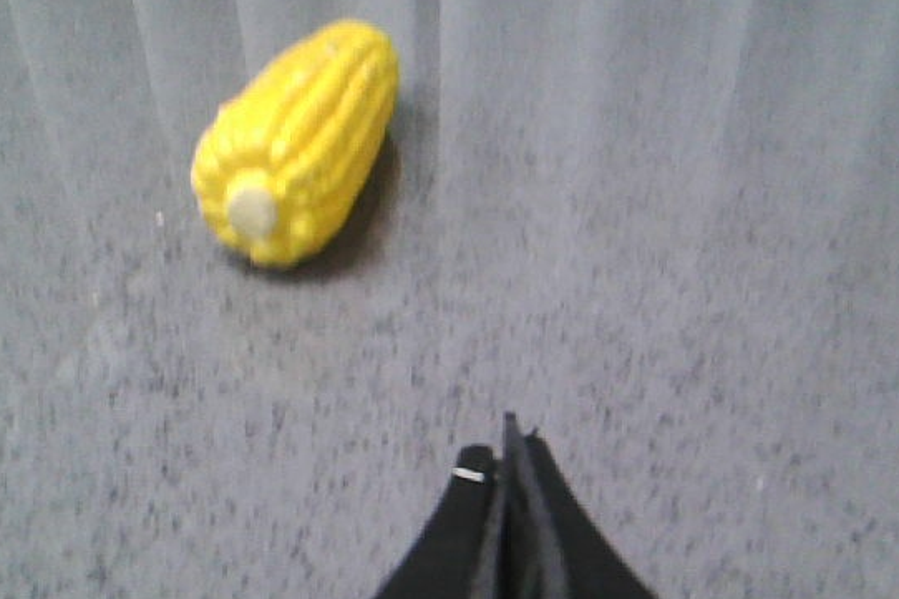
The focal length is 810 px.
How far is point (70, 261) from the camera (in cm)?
26.9
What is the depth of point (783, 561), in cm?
18.0
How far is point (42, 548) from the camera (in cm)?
17.5
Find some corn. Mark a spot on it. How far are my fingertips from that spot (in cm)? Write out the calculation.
Where the fingertips would meet: pixel (513, 505), depth ≈ 11.7 cm
Corn: pixel (286, 155), depth ≈ 24.2 cm
Forward = object depth - fingertip depth = 24.2 - 11.7 = 12.5 cm
Right of the fingertips ≈ -6.4 cm
Down from the fingertips ≈ -6.9 cm
Total distance = √(forward² + right² + down²) = √(12.5² + (-6.4)² + (-6.9)²) = 15.6 cm
